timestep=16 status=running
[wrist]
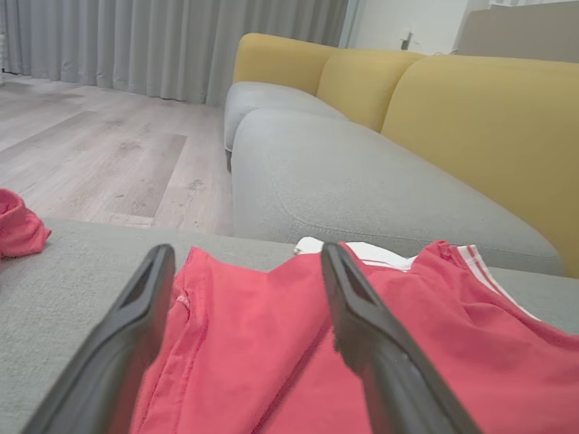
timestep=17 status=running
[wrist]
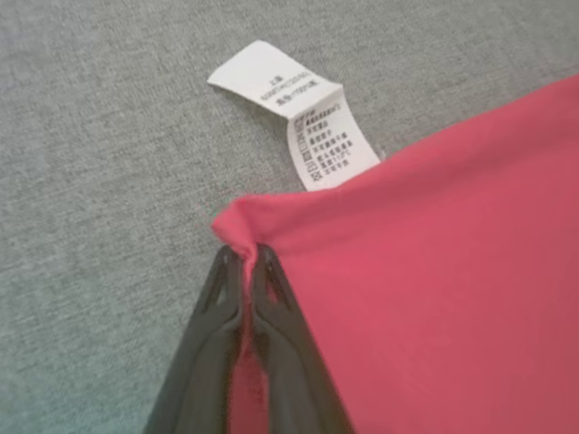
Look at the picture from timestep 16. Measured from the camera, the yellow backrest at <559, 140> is 32.9in away.
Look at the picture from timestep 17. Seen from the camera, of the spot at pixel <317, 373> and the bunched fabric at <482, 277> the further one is the bunched fabric at <482, 277>.
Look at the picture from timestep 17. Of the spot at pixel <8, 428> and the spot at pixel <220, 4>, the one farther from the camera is the spot at pixel <220, 4>.
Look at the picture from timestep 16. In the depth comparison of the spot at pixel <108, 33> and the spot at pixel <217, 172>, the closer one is the spot at pixel <217, 172>.
